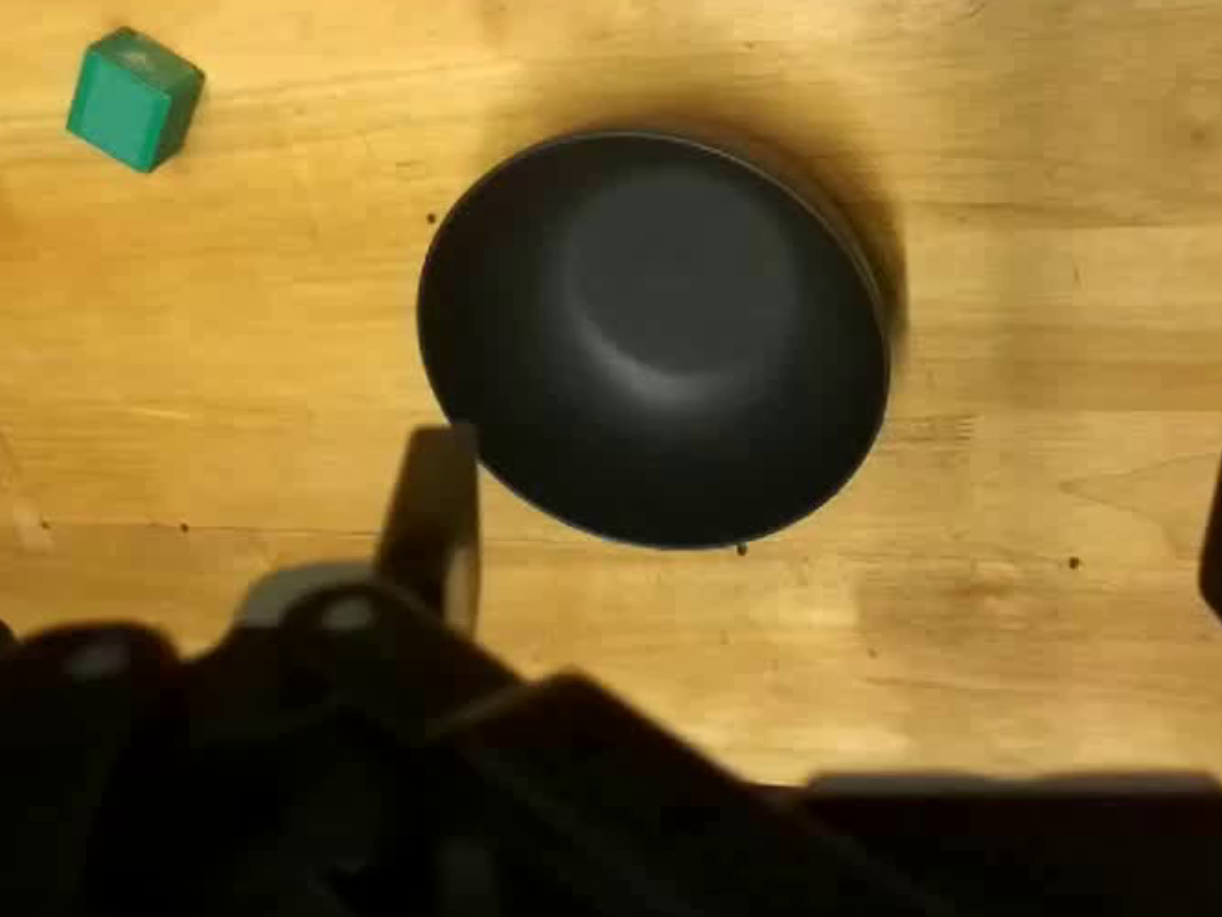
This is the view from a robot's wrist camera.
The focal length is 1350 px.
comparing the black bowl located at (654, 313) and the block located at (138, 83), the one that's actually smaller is the block.
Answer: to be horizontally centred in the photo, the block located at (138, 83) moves right.
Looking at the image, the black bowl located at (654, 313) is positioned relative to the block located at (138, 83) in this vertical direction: down.
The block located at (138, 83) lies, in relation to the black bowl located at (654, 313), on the left side of it in the image.
